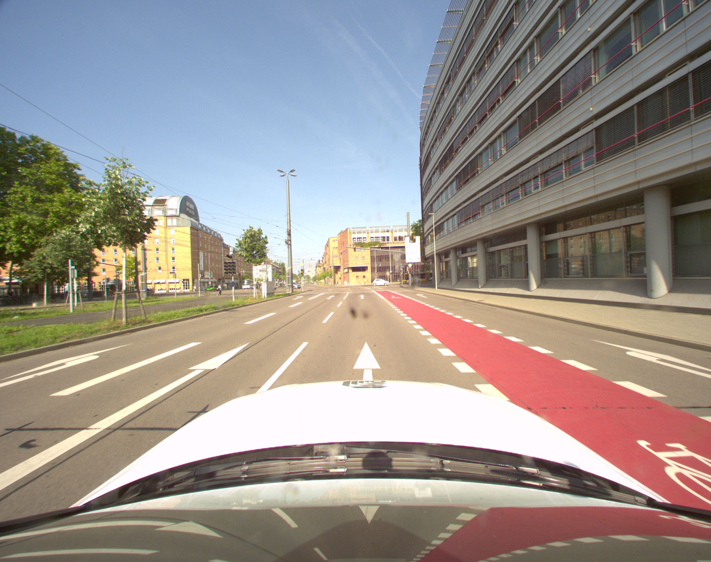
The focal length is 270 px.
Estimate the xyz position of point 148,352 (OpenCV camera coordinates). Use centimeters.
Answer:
(-472, 159, 591)

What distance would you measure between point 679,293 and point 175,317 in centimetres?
1900

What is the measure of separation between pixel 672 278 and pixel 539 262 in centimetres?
599

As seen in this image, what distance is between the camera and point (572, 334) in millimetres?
7102

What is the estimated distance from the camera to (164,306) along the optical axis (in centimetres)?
2186

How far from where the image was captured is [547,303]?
497 inches

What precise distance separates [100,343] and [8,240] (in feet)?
126

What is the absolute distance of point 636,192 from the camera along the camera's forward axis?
10.1m

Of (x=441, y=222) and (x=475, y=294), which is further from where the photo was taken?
(x=441, y=222)

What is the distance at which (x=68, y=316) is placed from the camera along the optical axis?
15.9 meters

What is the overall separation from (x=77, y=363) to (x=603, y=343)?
35.8ft

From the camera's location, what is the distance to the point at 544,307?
1149 centimetres

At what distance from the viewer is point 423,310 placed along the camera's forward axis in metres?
12.8

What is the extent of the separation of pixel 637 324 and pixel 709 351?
88.6 inches

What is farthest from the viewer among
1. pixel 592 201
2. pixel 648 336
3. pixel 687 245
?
pixel 592 201

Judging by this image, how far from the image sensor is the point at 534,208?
1448cm

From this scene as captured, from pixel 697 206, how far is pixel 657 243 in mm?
1432

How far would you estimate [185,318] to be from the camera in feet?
35.0

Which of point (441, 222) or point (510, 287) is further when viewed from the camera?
point (441, 222)

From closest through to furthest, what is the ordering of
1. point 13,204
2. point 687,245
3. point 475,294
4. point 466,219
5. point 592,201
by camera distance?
point 687,245 → point 592,201 → point 475,294 → point 466,219 → point 13,204

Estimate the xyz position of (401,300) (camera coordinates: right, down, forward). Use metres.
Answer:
(2.92, 1.47, 18.89)

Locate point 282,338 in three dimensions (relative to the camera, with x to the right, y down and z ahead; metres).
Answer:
(-2.04, 1.53, 6.96)
